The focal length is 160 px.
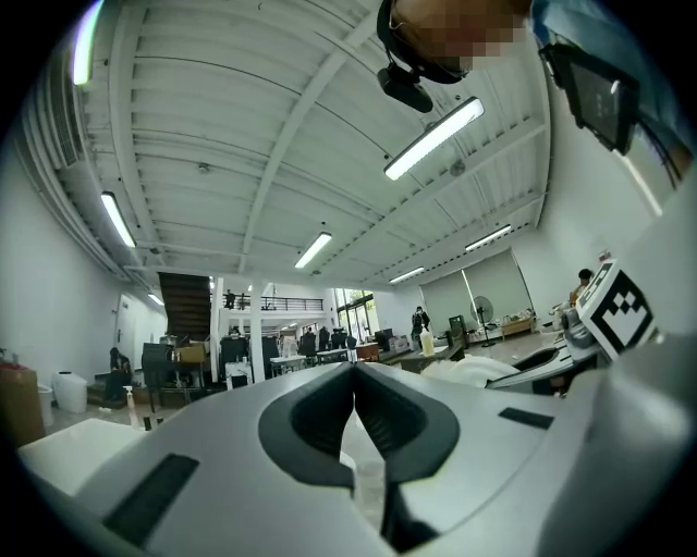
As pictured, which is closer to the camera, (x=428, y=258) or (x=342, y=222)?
(x=342, y=222)

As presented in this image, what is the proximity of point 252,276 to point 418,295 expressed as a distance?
5.15 m

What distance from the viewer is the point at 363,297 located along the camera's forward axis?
598.7 centimetres

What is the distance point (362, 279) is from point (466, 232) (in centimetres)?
327.7

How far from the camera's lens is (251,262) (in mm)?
3281

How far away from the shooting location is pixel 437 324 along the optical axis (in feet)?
17.40

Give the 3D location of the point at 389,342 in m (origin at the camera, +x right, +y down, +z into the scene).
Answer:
(1.368, 2.255, 5.579)

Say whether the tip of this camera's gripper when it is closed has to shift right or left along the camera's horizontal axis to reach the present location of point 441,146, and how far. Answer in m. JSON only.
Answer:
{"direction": "right", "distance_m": 0.952}

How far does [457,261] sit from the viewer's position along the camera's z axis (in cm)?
484.8

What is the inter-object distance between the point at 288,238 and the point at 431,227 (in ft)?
9.29

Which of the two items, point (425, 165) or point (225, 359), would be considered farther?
point (225, 359)

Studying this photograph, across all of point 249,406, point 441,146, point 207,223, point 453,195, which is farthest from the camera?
point 453,195

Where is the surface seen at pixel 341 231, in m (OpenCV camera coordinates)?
(-0.171, -0.859, 2.858)

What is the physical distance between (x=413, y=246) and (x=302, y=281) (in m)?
2.96

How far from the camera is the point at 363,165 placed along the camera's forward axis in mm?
1696

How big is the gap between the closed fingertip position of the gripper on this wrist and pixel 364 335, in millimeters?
6031

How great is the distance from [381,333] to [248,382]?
178.37 inches

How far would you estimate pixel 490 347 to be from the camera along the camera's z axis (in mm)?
3298

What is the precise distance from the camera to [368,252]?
12.284 ft

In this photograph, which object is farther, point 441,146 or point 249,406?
point 441,146

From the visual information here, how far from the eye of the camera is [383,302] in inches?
248.13

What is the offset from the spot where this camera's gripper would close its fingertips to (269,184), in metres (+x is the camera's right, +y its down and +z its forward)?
(-0.910, -1.108, 1.456)

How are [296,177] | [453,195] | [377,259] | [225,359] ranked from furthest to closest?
[377,259] → [225,359] → [453,195] → [296,177]

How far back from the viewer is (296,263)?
3036 millimetres

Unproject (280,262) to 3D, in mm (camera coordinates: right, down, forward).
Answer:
(-1599, -375, 3549)

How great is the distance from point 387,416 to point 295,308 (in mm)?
6238

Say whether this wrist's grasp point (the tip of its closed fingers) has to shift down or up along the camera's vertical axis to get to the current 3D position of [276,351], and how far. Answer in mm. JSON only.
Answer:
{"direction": "down", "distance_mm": 1623}
